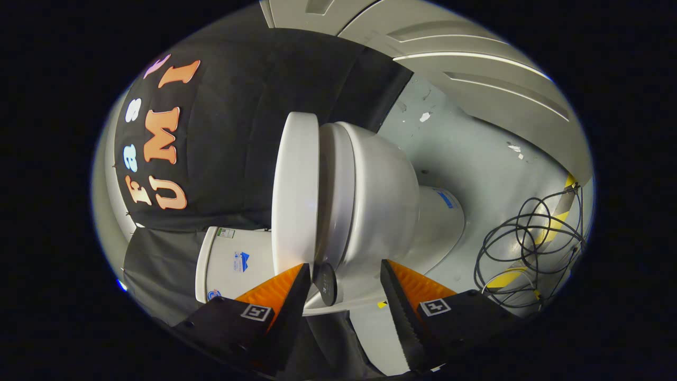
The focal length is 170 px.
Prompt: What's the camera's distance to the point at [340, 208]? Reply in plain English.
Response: Its depth is about 6.4 in.

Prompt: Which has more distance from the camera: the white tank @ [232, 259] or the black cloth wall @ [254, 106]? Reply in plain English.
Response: the black cloth wall

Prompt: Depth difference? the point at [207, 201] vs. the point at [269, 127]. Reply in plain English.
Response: It's 7.8 in farther away.

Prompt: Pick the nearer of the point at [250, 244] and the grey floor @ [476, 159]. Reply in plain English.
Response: The grey floor @ [476, 159] sits closer.

